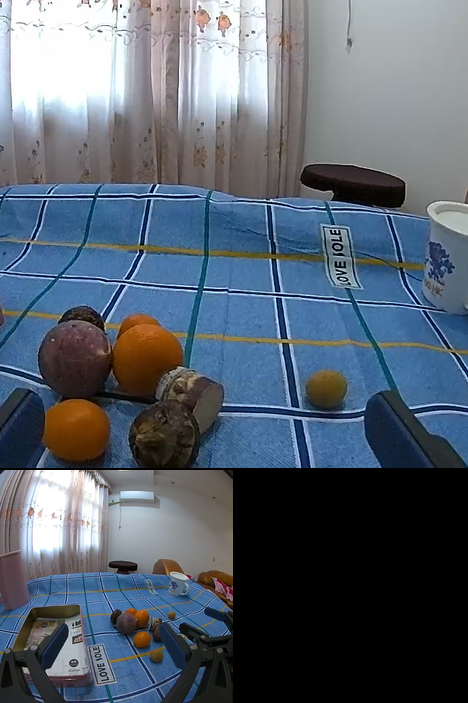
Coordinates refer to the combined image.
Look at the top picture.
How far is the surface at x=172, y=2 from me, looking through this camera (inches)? Approx. 57 inches
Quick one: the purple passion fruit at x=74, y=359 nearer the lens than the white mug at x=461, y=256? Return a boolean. True
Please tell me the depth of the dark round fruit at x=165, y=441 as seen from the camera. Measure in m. Approx. 0.17 metres
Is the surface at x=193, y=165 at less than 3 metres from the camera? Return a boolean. True
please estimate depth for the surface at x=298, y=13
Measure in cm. Approx. 218 centimetres
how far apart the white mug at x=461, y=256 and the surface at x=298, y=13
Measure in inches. Approx. 93 inches
